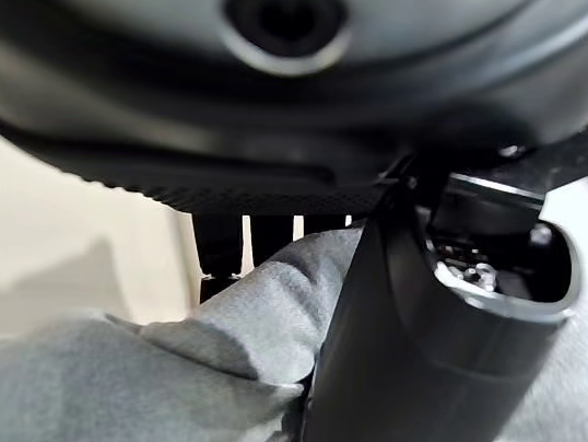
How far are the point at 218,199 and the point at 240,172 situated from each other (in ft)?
0.051

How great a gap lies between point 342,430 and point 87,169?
0.084 metres

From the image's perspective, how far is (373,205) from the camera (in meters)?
0.090

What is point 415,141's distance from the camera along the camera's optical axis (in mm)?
64

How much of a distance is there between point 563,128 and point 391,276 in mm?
44

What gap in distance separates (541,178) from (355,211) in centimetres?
4.2

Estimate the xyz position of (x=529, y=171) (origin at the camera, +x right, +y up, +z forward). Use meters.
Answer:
(0.048, 0.010, 0.066)

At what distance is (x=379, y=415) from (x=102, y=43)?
0.294 ft

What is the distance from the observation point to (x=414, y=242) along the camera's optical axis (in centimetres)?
6.9

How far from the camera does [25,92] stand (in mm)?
56

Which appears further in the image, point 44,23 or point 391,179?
point 391,179

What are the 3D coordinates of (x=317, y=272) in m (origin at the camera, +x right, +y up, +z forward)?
(0.007, -0.015, 0.092)

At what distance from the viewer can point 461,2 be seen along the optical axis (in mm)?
48

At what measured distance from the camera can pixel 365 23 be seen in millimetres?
49

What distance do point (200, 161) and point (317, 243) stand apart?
0.147 ft

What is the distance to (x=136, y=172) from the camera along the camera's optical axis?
0.066 m

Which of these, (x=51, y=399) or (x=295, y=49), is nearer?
(x=295, y=49)

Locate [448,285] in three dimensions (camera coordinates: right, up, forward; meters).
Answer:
(0.031, -0.013, 0.063)

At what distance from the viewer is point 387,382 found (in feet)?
0.230

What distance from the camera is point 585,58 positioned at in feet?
0.180

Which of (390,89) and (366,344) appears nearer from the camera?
(390,89)
